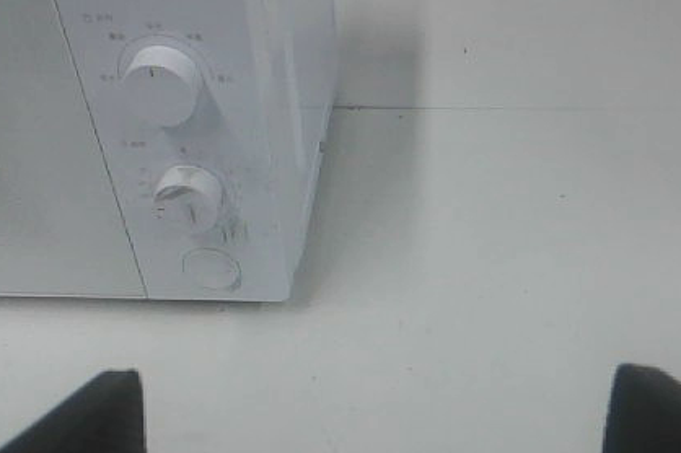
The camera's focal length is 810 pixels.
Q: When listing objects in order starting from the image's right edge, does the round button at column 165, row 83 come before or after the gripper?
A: after
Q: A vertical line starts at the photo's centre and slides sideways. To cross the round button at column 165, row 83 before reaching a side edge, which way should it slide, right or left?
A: left
